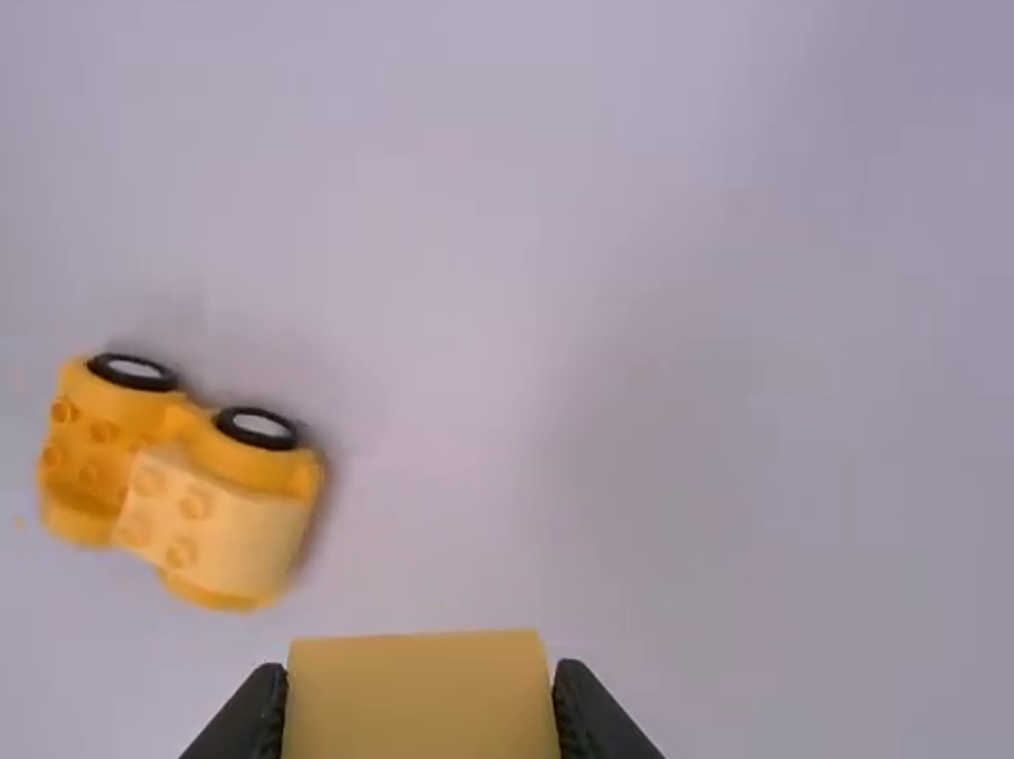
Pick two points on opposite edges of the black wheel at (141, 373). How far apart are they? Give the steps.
Actual span ≈ 2.9 cm
Edges: (87, 363), (178, 381)
Span in the image = √((178 − 87)² + (381 − 363)²) = 93 px
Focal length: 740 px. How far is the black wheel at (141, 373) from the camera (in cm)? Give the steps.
Depth = focal length × actual span / span in the image = 740 × 2.9 / 93 = 23.1 cm
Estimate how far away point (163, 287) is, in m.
0.25
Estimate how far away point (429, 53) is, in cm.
21.0
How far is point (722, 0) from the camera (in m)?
0.19
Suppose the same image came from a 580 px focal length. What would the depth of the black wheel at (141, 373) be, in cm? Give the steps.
Depth = focal length × actual span / span in the image = 580 × 2.9 / 93 = 18.1 cm
